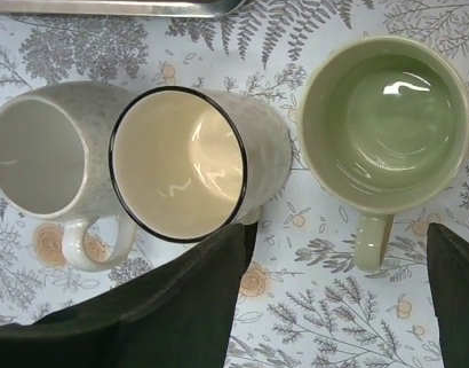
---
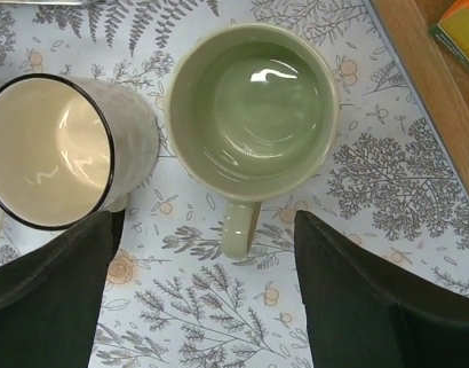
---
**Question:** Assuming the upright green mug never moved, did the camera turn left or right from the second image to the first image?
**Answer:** left

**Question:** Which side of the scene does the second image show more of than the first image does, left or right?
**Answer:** right

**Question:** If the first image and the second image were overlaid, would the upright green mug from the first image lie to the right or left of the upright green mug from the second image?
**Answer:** right

